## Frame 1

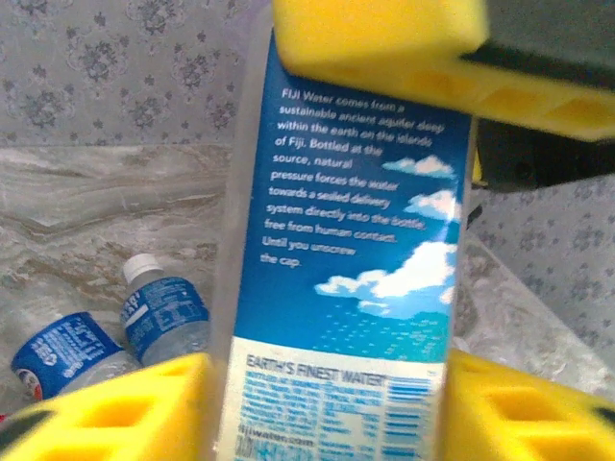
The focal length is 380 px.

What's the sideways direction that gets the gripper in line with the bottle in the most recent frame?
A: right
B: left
B
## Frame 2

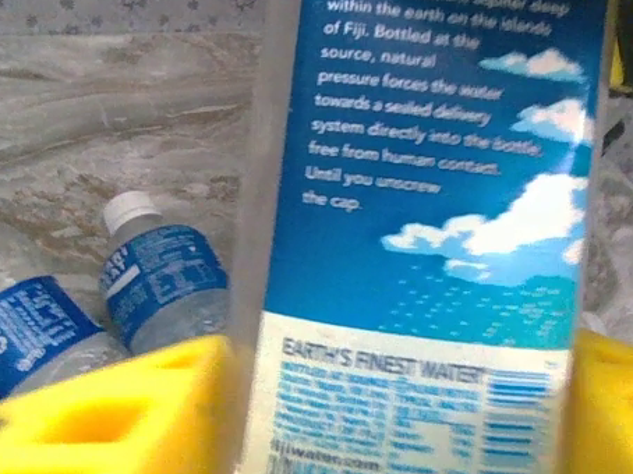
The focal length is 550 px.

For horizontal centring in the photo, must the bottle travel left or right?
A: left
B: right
B
